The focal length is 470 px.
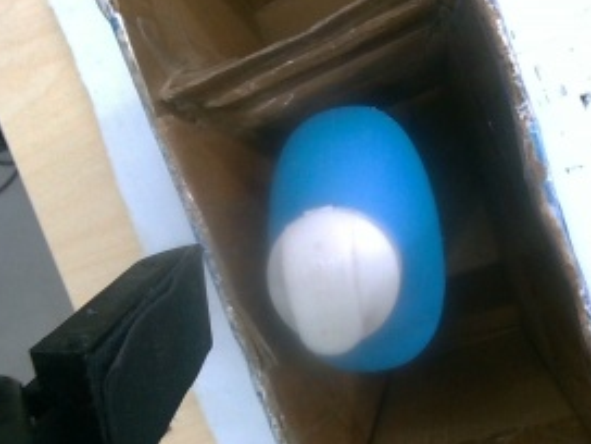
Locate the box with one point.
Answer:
(505, 170)

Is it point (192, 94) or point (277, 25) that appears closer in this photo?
point (192, 94)

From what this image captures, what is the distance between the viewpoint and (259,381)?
149 millimetres

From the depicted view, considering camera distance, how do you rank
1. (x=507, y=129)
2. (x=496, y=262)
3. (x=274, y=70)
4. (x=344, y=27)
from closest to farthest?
(x=507, y=129)
(x=344, y=27)
(x=274, y=70)
(x=496, y=262)

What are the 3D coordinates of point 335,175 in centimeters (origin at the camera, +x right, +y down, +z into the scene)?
(1.2, -1.3, 13.2)

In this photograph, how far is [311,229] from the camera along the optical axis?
0.110m

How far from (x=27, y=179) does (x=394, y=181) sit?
0.349 metres

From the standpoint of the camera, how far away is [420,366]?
10.79 inches

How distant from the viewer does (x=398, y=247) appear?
0.120 meters

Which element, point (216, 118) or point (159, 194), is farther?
point (159, 194)

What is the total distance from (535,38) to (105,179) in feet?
1.016

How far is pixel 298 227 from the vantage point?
112 mm

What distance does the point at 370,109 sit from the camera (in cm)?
14.9

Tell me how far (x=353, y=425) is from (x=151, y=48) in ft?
0.531

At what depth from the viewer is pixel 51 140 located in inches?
15.02

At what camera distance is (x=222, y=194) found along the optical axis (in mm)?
167

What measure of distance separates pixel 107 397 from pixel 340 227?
0.059 metres

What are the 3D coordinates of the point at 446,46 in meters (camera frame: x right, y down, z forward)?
(0.065, -0.075, 0.198)
